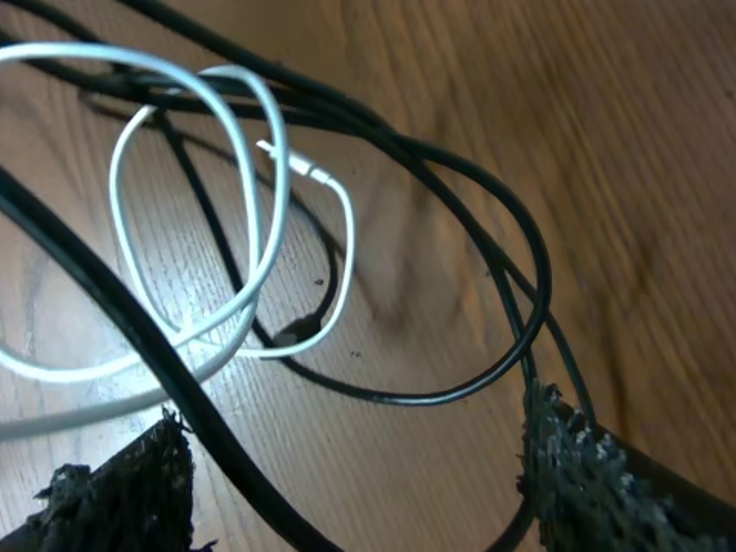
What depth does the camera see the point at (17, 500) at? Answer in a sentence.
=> In camera coordinates, the point at (17, 500) has a depth of 0.291 meters.
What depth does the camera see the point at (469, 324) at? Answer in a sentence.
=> In camera coordinates, the point at (469, 324) has a depth of 0.260 meters.
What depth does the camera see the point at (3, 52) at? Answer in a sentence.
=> In camera coordinates, the point at (3, 52) has a depth of 0.296 meters.
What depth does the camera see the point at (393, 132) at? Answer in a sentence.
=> In camera coordinates, the point at (393, 132) has a depth of 0.270 meters.
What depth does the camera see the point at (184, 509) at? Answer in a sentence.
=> In camera coordinates, the point at (184, 509) has a depth of 0.097 meters.
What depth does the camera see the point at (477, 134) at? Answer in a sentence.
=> In camera coordinates, the point at (477, 134) has a depth of 0.265 meters.
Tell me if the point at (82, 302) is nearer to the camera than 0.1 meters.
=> no
